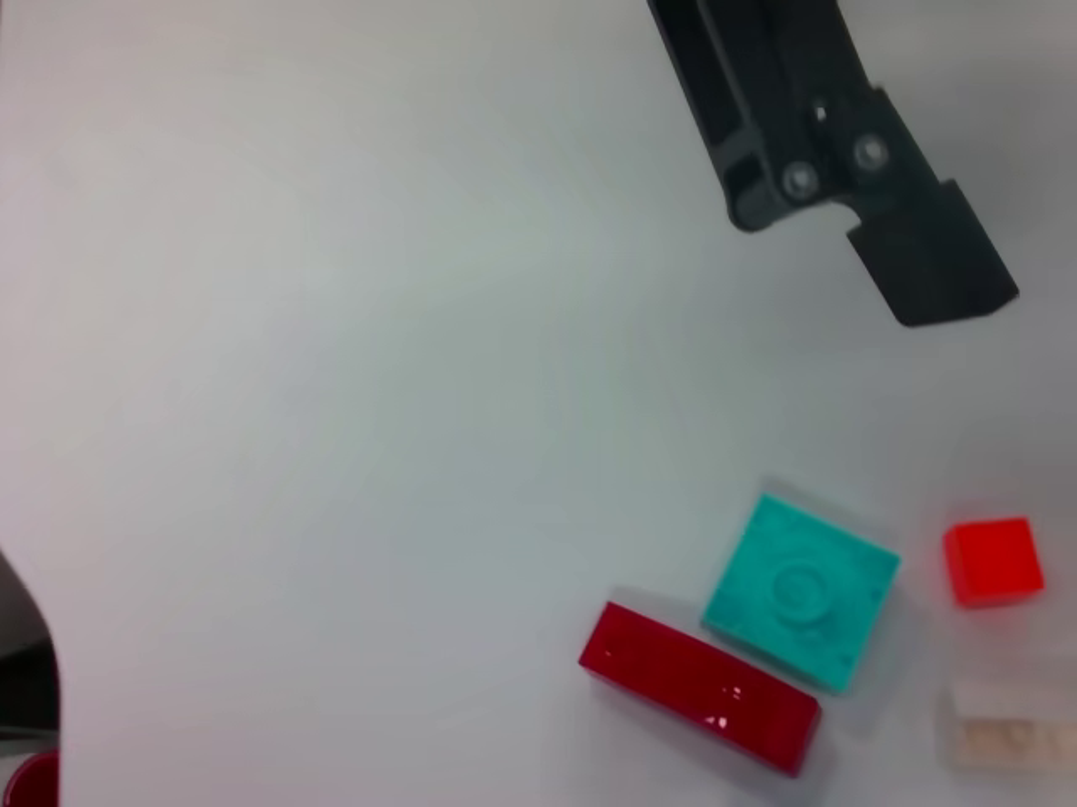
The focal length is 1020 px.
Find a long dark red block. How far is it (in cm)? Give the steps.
Position in the image: (700, 685)
Edges: (594, 629), (810, 742)
Span in pixels = √((810 − 594)² + (742 − 629)²) = 244 px
True span ≈ 4.8 cm
Distance = focal length × true span ÷ span in pixels = 1020 × 4.8 ÷ 244 = 20.1 cm
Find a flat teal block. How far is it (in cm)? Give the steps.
Position in the image: (800, 589)
Edges: (730, 558), (872, 627)
Span in pixels = √((872 − 730)² + (627 − 558)²) = 158 px
True span ≈ 3.2 cm
Distance = focal length × true span ÷ span in pixels = 1020 × 3.2 ÷ 158 = 20.7 cm
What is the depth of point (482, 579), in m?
0.232
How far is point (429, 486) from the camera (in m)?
0.241
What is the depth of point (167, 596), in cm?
23.7
